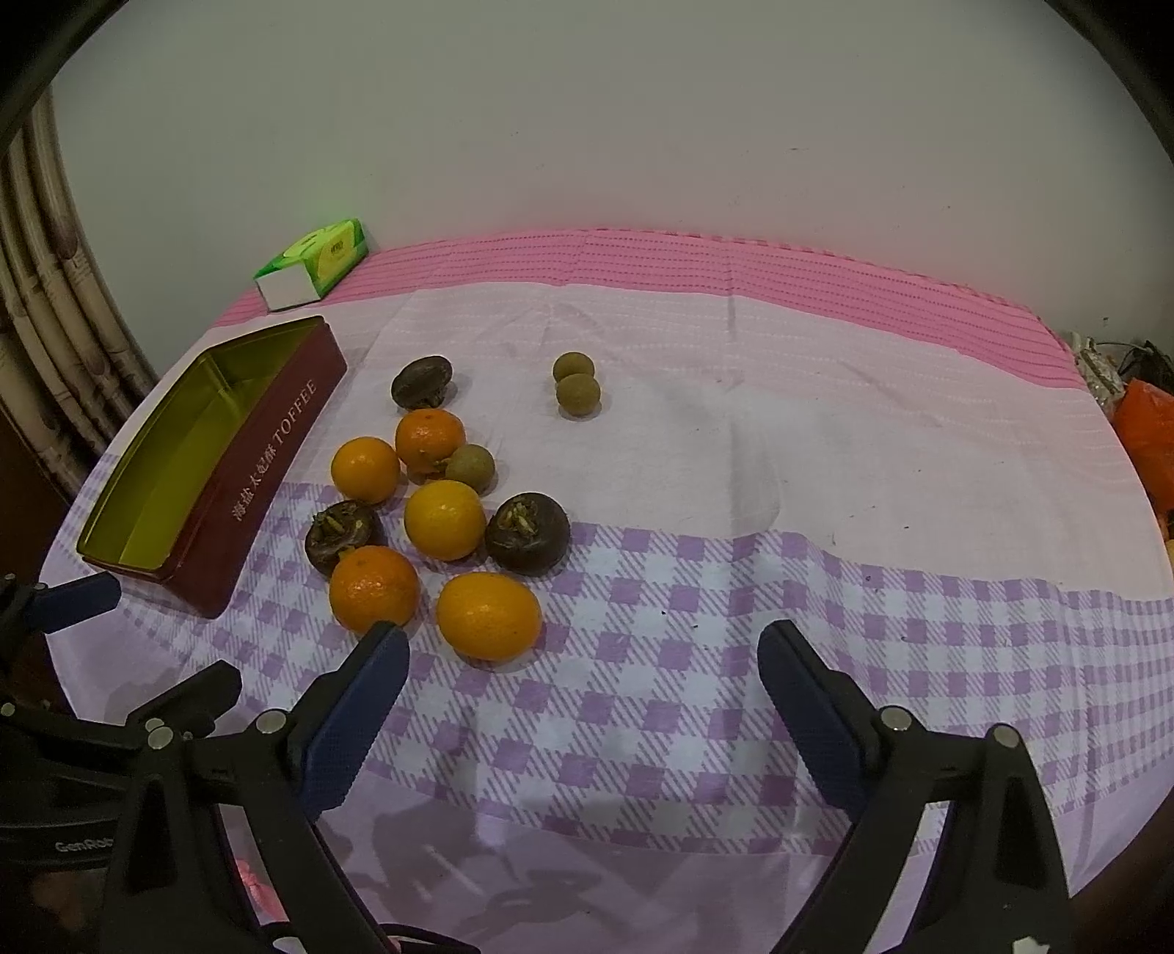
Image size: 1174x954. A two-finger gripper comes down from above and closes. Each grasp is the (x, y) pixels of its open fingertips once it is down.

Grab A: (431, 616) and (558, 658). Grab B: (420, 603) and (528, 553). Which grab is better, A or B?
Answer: A

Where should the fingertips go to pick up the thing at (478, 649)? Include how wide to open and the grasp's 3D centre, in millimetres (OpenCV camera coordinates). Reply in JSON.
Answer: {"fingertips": [[432, 583], [563, 685]], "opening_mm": 75, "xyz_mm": [-38, 55, 177]}

